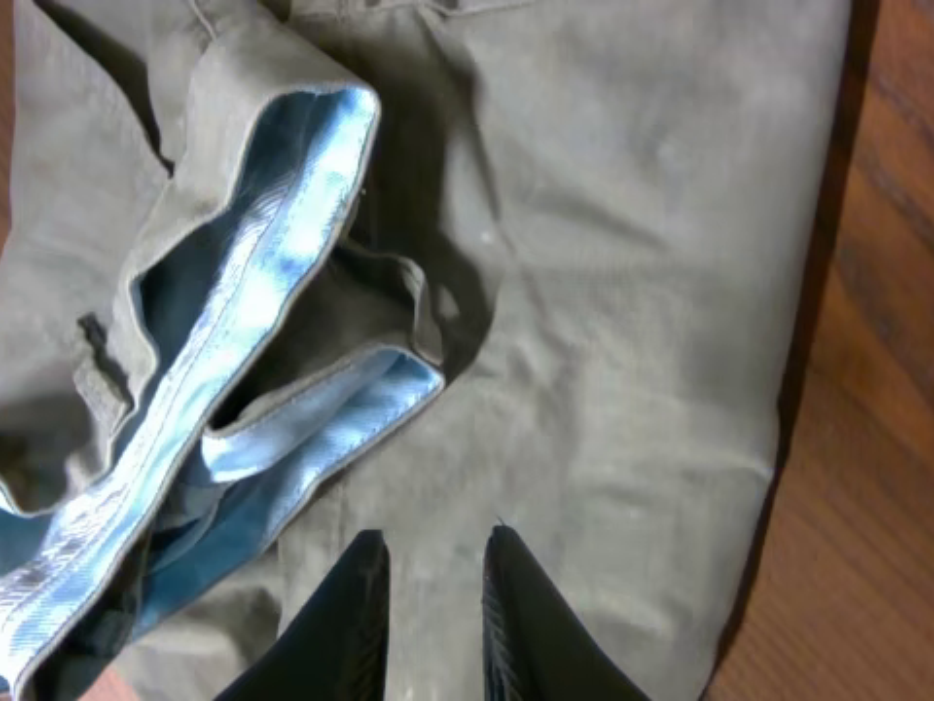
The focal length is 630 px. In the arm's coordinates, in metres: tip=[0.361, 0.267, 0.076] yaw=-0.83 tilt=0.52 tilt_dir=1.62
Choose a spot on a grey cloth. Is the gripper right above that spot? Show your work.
Grey cloth: at (563, 265)
Spot straight below the gripper: (564, 446)
Error right in the image ≈ -0.001 m
Error up in the image ≈ 0.049 m
Image right, in the arm's axes = (cos(yaw), sin(yaw)) = (cos(-0.83), sin(-0.83)) = (0.675, -0.738)
Image up, in the arm's axes = (-sin(yaw), cos(yaw)) = (0.738, 0.675)
Move = error right × image right + error up × image up = -0.001 × (0.675, -0.738) + 0.049 × (0.738, 0.675) = (0.035, 0.034) m
Goal = tip + move = (0.361, 0.267) + (0.035, 0.034) = (0.396, 0.301) m
Distance to move = √(0.035² + 0.034²) = 0.049 m
Lined up (within 0.02 m)? 0.049 ≥ 0.02, so no
